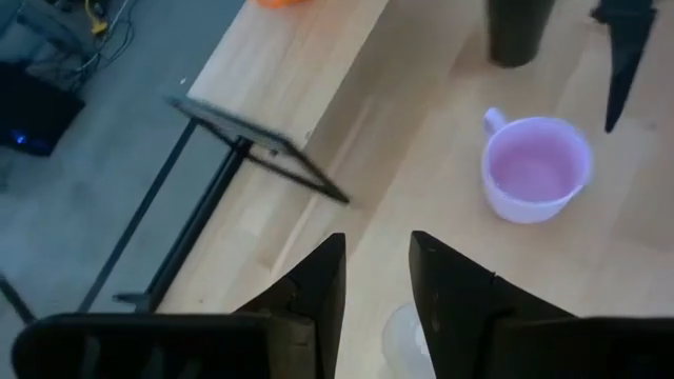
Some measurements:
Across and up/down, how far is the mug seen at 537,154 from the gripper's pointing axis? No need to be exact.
20 cm to the right, then 3 cm down.
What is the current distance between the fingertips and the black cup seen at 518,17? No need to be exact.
Around 36 cm.
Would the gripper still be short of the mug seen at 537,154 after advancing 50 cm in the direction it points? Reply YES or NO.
NO.
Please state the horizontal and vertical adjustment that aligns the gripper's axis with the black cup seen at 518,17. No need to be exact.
17 cm to the right, then 11 cm up.
